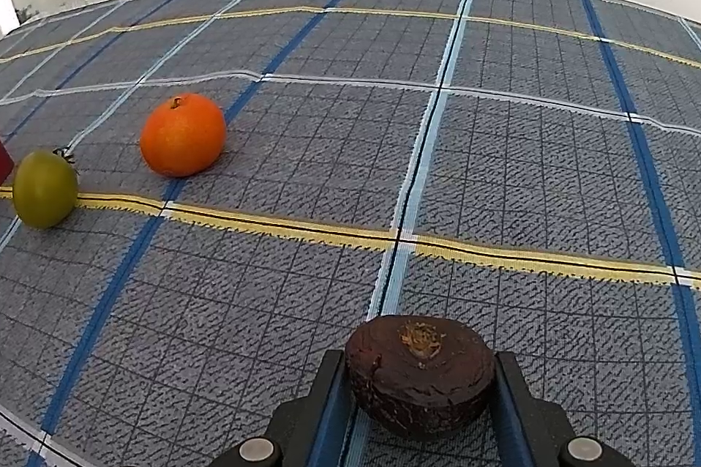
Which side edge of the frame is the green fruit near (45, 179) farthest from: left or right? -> Right.
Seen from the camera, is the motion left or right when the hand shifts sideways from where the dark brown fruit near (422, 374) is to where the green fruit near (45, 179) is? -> Left.
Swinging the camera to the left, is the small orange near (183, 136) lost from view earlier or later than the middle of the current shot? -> Later.
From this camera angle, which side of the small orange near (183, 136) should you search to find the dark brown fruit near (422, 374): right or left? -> Right.
